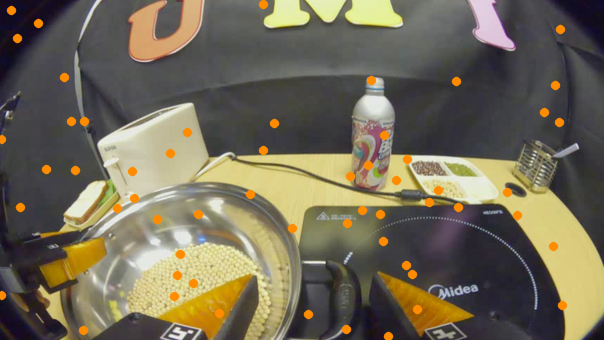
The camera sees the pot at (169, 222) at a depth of 23.9 cm.
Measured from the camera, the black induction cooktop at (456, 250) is 17.1 cm away.
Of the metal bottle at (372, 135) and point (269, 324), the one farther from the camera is the metal bottle at (372, 135).
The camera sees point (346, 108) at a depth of 56.3 cm.
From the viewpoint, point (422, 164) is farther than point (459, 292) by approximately 28.6 cm.
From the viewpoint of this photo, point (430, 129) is 55.6 cm away.
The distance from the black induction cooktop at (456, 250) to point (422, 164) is 27.8 cm.
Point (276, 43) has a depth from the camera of 50.3 cm.
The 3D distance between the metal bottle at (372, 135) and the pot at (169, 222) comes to 31.1 cm.
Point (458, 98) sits 49.5 cm from the camera.
